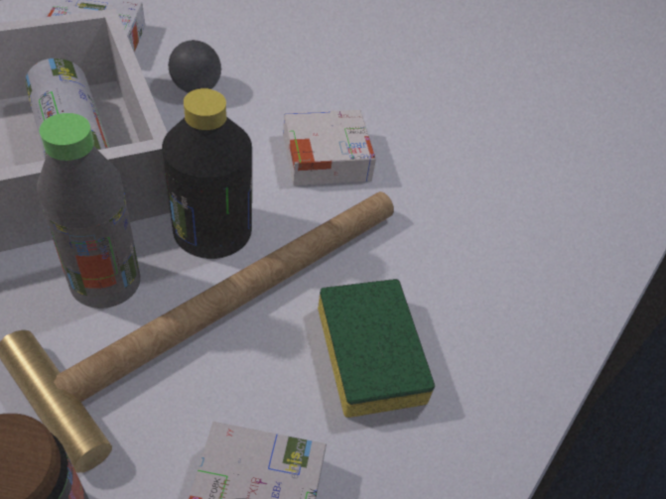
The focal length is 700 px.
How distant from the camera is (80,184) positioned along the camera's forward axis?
456 mm

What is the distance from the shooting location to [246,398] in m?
0.508

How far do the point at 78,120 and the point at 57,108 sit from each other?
0.580 ft

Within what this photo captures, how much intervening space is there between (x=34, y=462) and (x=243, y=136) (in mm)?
275

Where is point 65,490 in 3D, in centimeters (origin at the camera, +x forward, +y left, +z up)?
(37.6, 14.3, -12.9)

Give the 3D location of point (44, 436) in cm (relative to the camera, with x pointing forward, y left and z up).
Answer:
(37.0, 15.1, -9.8)

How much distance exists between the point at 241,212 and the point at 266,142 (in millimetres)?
144

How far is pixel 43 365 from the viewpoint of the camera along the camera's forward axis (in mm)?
483

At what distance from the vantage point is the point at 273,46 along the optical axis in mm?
788

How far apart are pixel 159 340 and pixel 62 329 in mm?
82

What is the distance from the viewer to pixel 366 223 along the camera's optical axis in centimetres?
60.4

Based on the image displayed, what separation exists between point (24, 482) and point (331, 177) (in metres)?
0.382

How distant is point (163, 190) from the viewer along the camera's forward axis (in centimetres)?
59.3

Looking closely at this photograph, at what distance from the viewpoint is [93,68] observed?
698 mm

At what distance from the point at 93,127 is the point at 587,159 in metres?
0.480

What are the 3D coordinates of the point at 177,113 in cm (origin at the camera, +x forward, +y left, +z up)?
(70.0, 15.4, 13.4)

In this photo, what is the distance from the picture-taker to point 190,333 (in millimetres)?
523

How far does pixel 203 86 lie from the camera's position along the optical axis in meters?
0.698
